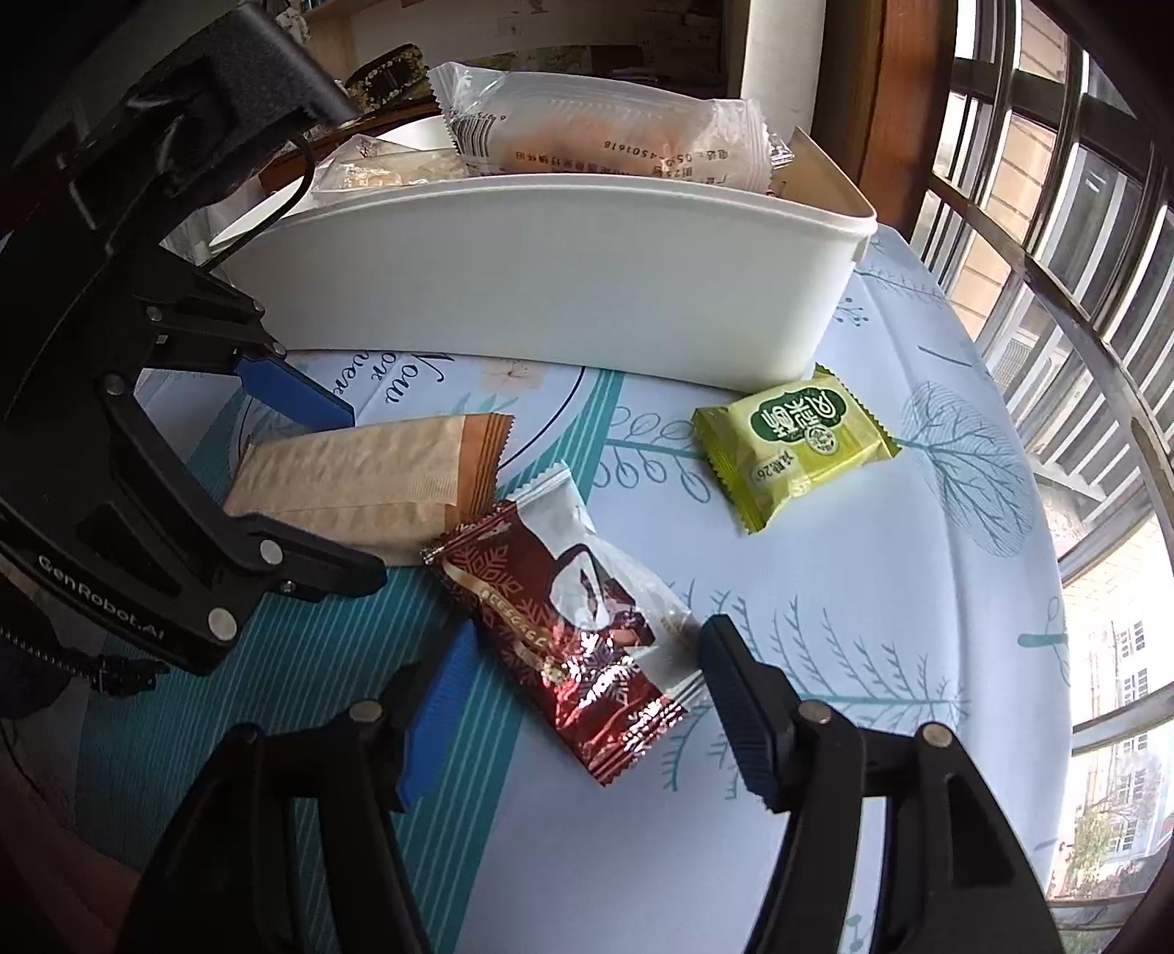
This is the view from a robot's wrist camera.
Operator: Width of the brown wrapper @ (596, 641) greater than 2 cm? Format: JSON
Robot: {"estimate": true}
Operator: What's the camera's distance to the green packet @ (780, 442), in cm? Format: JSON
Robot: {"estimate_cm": 13.8}
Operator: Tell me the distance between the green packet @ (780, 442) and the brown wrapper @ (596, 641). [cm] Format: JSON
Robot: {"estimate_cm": 8.7}
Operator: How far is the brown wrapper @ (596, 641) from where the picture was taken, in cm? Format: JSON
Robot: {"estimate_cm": 10.9}
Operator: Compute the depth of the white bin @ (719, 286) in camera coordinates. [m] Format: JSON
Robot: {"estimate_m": 0.127}
